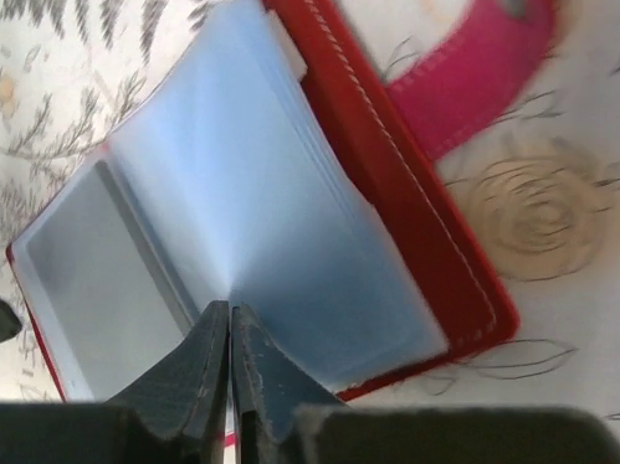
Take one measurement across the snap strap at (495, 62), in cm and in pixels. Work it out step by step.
Physical size ≈ 1.9 cm
Edge pixels: (452, 31), (525, 84)
Apparent size = √((525 - 452)² + (84 - 31)²) = 90 px
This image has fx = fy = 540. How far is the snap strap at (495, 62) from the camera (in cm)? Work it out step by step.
Depth = focal length · physical size / apparent size = 540 · 1.9 / 90 = 11.4 cm
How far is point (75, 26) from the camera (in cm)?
18.5
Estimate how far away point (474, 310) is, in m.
0.12
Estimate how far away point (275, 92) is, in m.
0.13
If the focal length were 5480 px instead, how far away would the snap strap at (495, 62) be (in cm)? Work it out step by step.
Depth = focal length · physical size / apparent size = 5480 · 1.9 / 90 = 115.7 cm
